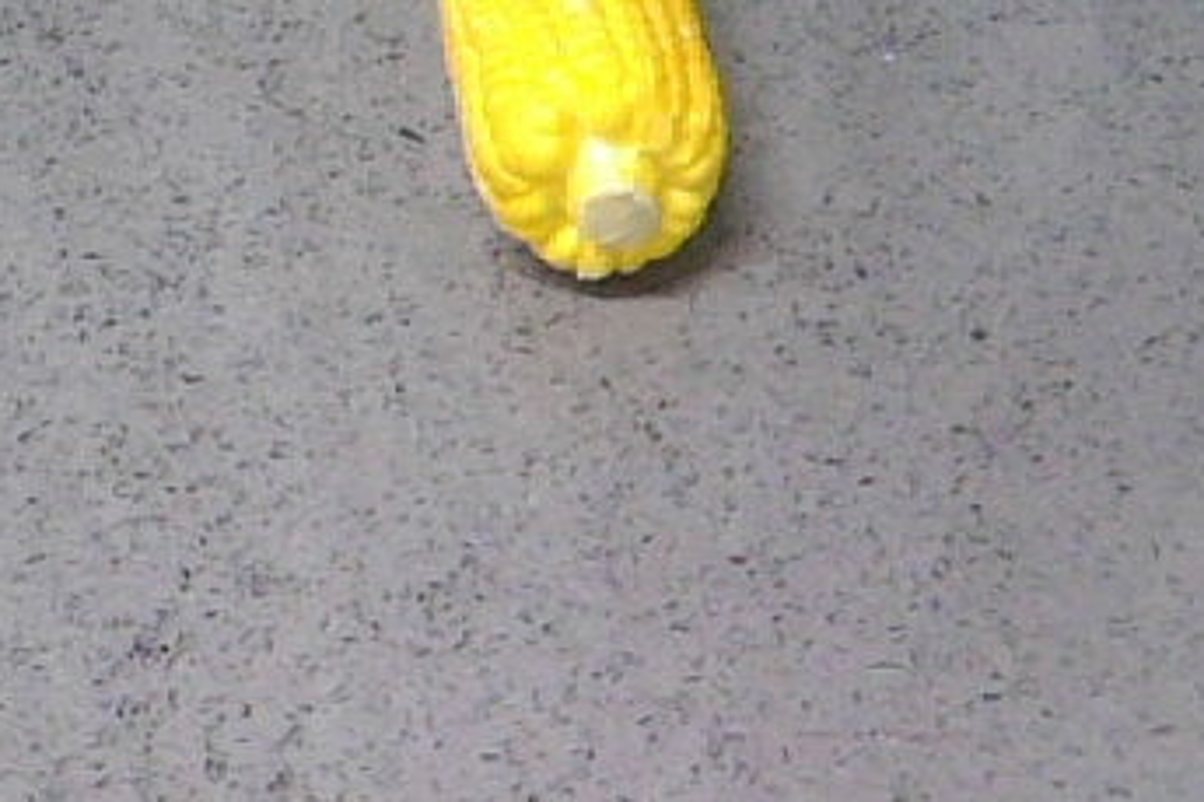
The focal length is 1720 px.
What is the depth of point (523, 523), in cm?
31.5
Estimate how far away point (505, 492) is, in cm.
31.8
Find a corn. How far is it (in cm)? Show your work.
Location: (586, 82)
Edge pixels: (445, 55), (695, 1)
Size in the image = sqrt((695 - 445)**2 + (55 - 1)**2) = 256 px
Actual size ~ 4.9 cm
Depth = focal length * actual size / size in the image = 1720 * 4.9 / 256 = 32.9 cm
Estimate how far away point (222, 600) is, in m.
0.305
